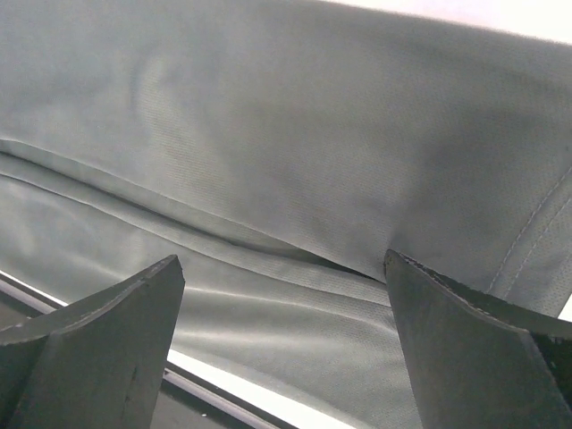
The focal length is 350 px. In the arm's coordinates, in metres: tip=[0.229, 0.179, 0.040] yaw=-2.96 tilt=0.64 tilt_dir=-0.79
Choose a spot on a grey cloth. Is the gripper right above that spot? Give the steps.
Grey cloth: pixel (273, 142)
Where the gripper would land: (307, 230)
Offset right in the image ≈ -0.019 m
Offset up in the image ≈ 0.043 m
Image right, in the arm's axes = (cos(yaw), sin(yaw)) = (cos(-2.96), sin(-2.96)) = (-0.984, -0.181)
Image up, in the arm's axes = (-sin(yaw), cos(yaw)) = (0.181, -0.984)
Move = offset right · image right + offset up · image up = -0.019 · (-0.984, -0.181) + 0.043 · (0.181, -0.984) = (0.026, -0.039) m
Target = tip + move = (0.229, 0.179) + (0.026, -0.039) = (0.255, 0.140) m
Distance to move = √(0.026² + (-0.039)²) = 0.047 m
Lined up (within 0.02 m)? 0.047 ≥ 0.02, so no
